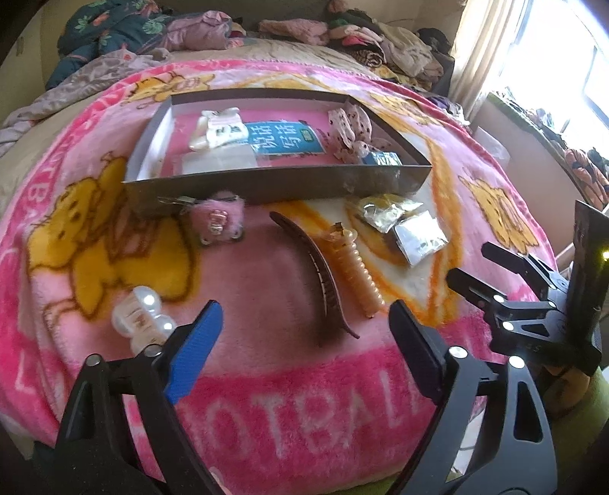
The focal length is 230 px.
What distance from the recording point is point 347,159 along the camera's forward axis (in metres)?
0.251

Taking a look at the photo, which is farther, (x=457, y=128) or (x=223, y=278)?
(x=457, y=128)

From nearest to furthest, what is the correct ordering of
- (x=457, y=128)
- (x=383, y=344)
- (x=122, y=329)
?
(x=122, y=329)
(x=383, y=344)
(x=457, y=128)

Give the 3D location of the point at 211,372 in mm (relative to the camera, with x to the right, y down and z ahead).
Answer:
(-59, 82, 125)

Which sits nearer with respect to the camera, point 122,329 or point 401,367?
point 122,329

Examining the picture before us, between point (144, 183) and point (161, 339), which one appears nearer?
point (161, 339)

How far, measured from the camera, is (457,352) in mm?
65

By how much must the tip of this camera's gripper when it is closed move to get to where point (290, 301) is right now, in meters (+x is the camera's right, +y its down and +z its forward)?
(-0.009, 0.006, 0.031)

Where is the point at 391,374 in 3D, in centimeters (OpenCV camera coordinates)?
(6.5, 9.7, 14.6)

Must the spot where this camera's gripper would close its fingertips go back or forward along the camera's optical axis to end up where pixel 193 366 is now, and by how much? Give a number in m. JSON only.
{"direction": "back", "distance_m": 0.054}

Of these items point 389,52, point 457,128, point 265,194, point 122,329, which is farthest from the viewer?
point 389,52

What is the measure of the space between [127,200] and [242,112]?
222 millimetres

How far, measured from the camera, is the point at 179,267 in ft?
0.513

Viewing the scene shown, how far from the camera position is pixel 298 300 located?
0.534 ft

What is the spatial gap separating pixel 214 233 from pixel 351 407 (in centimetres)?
15.4

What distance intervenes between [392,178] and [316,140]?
115 mm

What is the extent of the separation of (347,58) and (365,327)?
137.3 cm

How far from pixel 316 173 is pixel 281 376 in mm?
155

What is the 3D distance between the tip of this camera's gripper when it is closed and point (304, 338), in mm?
35

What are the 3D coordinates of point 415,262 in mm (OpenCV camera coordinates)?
(103, 18, 199)

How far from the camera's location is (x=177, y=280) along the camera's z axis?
15.1cm

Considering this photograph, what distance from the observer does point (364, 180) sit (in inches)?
8.44

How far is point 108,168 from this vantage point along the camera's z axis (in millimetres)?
192

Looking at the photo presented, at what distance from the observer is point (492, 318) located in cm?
11.3

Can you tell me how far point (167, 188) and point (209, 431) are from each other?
17.1 centimetres

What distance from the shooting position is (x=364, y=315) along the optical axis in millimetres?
167

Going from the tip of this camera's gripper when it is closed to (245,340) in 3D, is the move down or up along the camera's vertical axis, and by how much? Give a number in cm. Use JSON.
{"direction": "down", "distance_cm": 2.9}
